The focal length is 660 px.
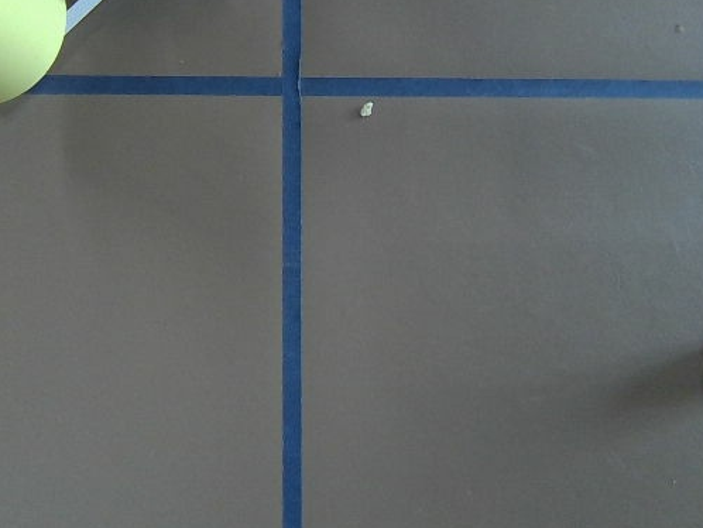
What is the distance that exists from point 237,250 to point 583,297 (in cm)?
18.4

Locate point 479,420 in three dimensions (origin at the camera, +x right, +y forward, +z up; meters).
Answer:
(0.067, 0.353, -0.082)

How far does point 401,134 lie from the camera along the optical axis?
344mm

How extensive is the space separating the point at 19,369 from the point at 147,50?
0.18 meters

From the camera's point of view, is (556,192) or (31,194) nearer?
(31,194)

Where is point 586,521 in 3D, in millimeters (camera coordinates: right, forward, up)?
(124, 359, -137)

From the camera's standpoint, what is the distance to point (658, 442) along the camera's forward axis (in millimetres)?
361

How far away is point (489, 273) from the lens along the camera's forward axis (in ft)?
1.15

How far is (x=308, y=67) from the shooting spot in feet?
1.11

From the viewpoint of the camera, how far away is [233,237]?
339mm

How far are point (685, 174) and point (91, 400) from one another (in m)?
0.33

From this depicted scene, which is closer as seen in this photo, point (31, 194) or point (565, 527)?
point (31, 194)

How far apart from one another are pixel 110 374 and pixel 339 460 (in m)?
0.13

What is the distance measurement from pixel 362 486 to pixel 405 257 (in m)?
0.12

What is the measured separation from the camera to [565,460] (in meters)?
0.36

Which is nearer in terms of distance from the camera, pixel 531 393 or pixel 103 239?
pixel 103 239

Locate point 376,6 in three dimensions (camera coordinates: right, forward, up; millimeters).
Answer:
(13, 340, 135)

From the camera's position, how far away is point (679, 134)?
35.6 centimetres

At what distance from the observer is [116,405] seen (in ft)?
1.10

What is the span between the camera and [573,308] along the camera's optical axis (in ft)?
1.16

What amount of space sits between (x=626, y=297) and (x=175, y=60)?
0.27 metres
